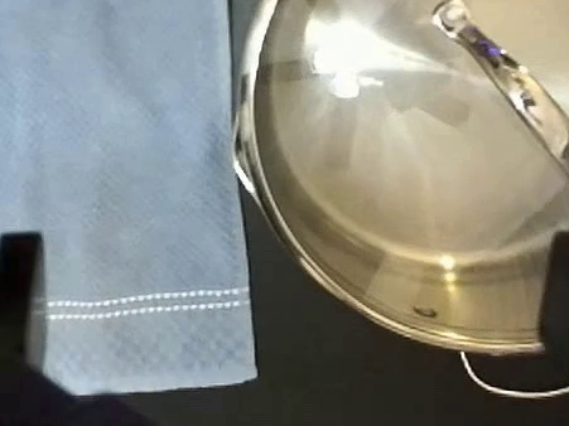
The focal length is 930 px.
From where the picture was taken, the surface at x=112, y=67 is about 0.55 m away.
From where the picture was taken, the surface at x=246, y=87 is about 0.45 m away.
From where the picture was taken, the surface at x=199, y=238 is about 0.58 m away.
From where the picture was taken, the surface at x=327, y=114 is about 0.57 m away.
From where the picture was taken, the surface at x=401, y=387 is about 0.61 m away.
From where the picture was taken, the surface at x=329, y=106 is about 0.57 m away.
